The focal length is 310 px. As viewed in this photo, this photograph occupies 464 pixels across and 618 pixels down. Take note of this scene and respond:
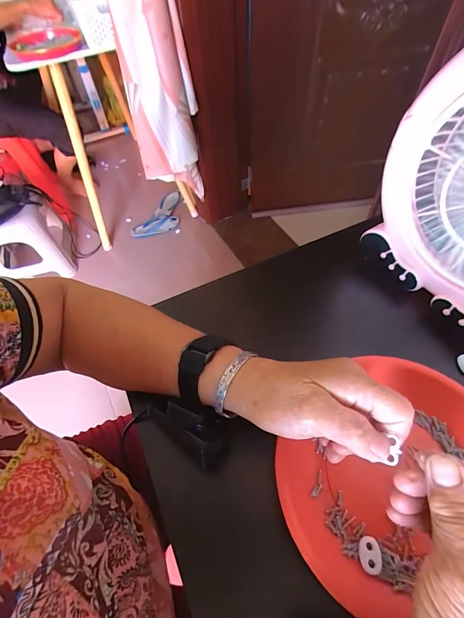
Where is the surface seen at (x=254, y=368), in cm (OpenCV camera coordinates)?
(1.7, 4.5, 23.0)

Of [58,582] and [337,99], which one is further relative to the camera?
[337,99]

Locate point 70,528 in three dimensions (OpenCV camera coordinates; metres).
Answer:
(-0.116, 0.157, 0.222)

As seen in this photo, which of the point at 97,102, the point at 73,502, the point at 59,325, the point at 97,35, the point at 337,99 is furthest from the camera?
the point at 97,102

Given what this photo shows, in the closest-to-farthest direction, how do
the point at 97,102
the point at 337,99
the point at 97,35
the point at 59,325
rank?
the point at 59,325 → the point at 97,35 → the point at 337,99 → the point at 97,102

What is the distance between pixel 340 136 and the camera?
1390 mm

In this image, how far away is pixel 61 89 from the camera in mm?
1091

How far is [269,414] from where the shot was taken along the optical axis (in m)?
0.203

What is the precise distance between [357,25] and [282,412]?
1264 millimetres

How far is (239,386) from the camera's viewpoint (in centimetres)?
22.6

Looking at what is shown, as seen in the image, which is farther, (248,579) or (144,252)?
(144,252)

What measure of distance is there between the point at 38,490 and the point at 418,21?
4.923 ft

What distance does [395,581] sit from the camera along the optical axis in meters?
0.222

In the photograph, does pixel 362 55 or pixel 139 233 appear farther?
pixel 139 233

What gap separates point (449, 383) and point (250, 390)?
197mm

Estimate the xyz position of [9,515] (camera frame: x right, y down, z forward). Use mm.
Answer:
(-138, 128, 192)

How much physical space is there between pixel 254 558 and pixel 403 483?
0.671 ft

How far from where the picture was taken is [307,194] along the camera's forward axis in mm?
1697

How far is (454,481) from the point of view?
17.4cm

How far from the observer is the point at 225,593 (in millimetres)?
301

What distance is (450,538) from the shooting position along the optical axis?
0.530ft

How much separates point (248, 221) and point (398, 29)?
881mm

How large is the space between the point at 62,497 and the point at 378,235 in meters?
0.397
